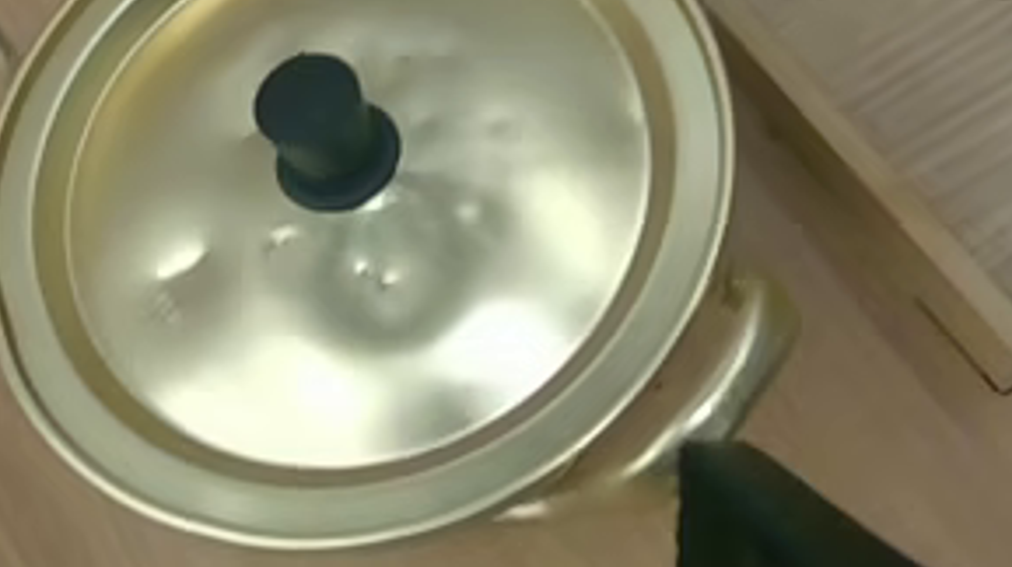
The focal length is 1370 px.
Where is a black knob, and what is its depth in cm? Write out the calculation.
Position in the image: (334, 141)
Endpoints: (271, 71), (370, 197)
Size in pixels = sqrt((370 - 271)^2 + (197 - 71)^2) = 160 px
Actual size ≈ 3.4 cm
Depth = focal length * actual size / size in pixels = 1370 * 3.4 / 160 = 29.1 cm
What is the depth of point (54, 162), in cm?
31.6
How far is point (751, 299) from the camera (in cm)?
24.8
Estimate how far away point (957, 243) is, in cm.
31.3
